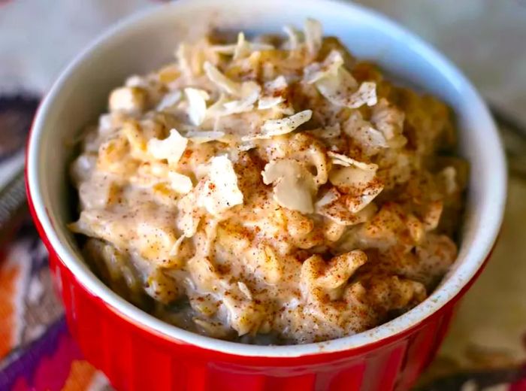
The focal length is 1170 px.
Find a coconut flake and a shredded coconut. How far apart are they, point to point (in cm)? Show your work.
Coconut flake: at (281, 125), depth ≈ 22.4 cm
Shredded coconut: at (168, 147), depth ≈ 22.7 cm
Difference across the image ≈ 2.2 cm
Depth difference = 22.7 - 22.4 = 0.3 cm
Straight-line distance = √(difference across the image² + depth difference²) = √(2.2² + 0.3²) = 2.2 cm
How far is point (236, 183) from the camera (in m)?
0.22
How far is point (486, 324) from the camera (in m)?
0.26
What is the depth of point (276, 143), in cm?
22.6
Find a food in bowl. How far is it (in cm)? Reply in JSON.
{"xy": [271, 191], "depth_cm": 22.3}
